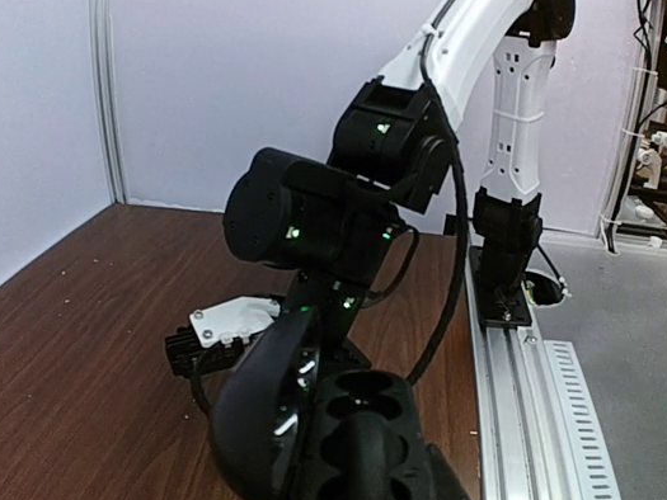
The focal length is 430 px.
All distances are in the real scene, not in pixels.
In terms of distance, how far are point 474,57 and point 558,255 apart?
48.0 centimetres

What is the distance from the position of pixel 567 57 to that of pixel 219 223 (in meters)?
0.671

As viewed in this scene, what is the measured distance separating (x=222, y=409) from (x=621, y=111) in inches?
31.33

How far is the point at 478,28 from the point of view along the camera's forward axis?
29.1 centimetres

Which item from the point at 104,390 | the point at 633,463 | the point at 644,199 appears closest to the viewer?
the point at 633,463

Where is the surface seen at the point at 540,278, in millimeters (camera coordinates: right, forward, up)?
(309, 586, -44)

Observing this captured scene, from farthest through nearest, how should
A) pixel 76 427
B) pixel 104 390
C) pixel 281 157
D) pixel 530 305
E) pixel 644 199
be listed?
pixel 644 199, pixel 530 305, pixel 104 390, pixel 76 427, pixel 281 157

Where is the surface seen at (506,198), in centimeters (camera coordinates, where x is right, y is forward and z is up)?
(20.4, 47.5, 6.1)

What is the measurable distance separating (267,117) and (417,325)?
469 millimetres

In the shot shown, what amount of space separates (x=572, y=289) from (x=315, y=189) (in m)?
0.492

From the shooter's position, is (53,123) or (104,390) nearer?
(104,390)

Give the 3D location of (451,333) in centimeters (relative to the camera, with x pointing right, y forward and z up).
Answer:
(14.2, 49.4, -10.1)

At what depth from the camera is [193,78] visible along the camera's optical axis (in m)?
0.741

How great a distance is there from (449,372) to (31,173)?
29.35 inches

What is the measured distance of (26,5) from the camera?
0.523 metres

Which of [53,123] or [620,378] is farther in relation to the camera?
[53,123]

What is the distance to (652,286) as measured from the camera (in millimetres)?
567

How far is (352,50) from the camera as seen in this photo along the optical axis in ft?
2.179

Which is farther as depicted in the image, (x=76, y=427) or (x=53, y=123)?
(x=53, y=123)

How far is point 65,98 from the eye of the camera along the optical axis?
0.679 metres

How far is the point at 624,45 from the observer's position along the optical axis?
0.547m

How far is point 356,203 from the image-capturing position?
27.3cm

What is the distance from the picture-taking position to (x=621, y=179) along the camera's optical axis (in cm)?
64.6
